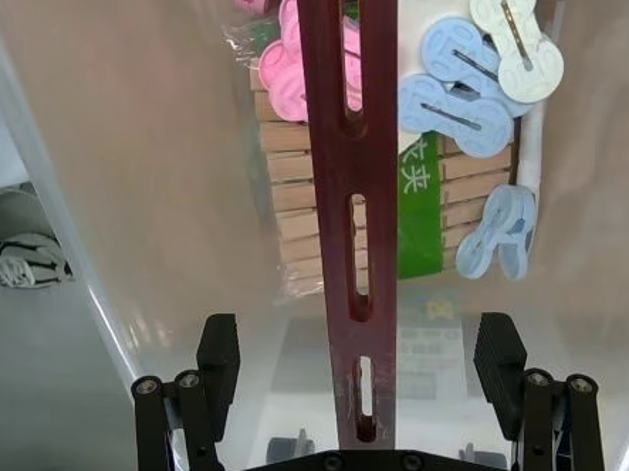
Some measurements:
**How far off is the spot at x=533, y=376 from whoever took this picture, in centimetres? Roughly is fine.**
~15 cm

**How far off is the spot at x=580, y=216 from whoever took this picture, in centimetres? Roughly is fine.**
~31 cm

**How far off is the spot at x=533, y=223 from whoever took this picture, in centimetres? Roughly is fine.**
~28 cm

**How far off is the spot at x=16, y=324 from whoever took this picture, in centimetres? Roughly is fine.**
~127 cm

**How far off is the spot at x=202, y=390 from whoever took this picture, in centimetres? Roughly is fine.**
~15 cm

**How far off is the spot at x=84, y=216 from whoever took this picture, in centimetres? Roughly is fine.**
~18 cm

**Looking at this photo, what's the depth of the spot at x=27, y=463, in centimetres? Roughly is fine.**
~157 cm

